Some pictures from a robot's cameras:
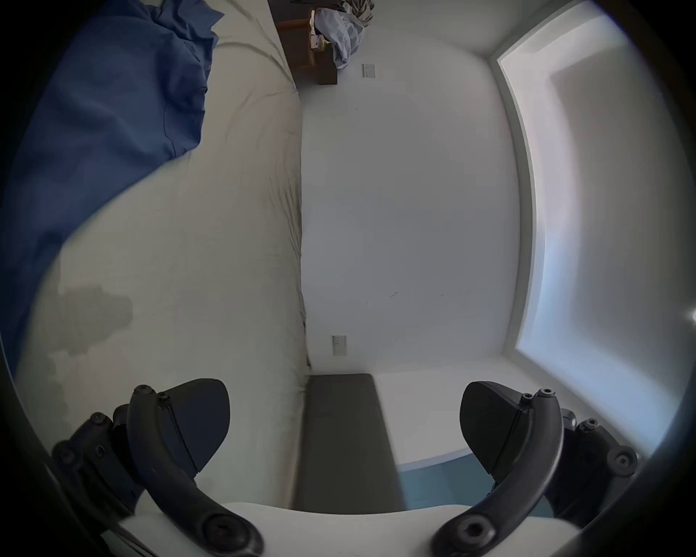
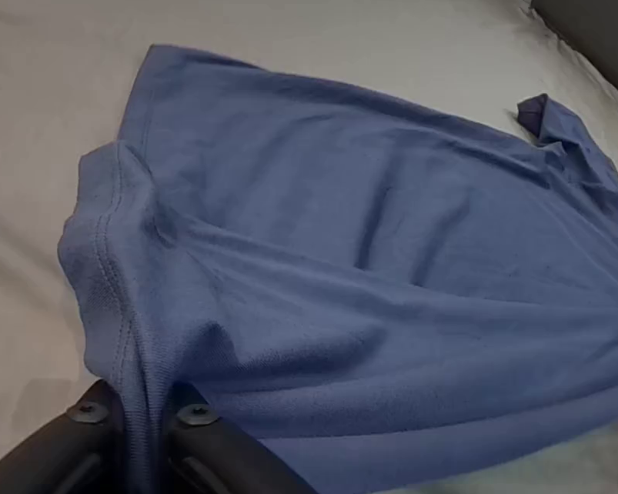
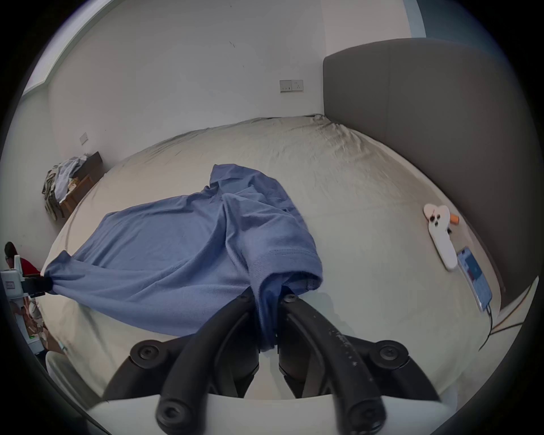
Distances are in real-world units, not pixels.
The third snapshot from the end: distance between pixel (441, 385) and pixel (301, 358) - 106 cm
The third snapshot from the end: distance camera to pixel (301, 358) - 119 cm
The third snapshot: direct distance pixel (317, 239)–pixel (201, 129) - 125 cm
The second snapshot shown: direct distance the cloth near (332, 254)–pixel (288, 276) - 4 cm
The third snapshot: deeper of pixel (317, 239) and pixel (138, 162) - Pixel (138, 162)
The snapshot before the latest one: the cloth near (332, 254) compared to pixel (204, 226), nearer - Pixel (204, 226)
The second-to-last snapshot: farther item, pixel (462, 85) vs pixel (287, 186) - Pixel (462, 85)
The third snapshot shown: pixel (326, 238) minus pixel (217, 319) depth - 19 cm
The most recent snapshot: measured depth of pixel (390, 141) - 47 cm
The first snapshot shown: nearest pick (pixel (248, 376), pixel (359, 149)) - Pixel (248, 376)
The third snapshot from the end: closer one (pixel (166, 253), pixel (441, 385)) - Pixel (166, 253)
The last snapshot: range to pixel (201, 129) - 106 cm
